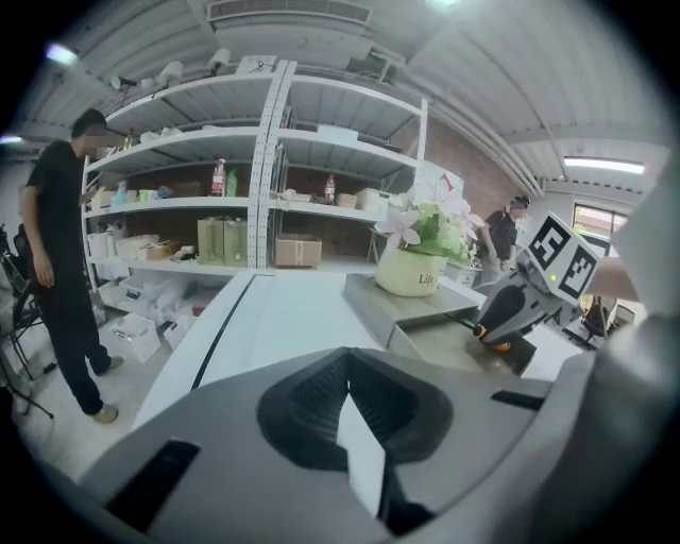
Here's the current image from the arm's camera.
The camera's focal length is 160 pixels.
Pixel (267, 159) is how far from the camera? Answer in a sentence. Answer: Pixel (267, 159) is at a depth of 74.8 centimeters.
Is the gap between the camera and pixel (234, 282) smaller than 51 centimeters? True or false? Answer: True.
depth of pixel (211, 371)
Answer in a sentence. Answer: The z-distance from the camera to pixel (211, 371) is 12.9 centimeters.
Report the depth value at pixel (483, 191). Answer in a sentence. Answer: The distance between the camera and pixel (483, 191) comes out to 184.5 centimeters.
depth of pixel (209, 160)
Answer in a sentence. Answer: Seen from the camera, pixel (209, 160) lies at a depth of 104.6 centimeters.
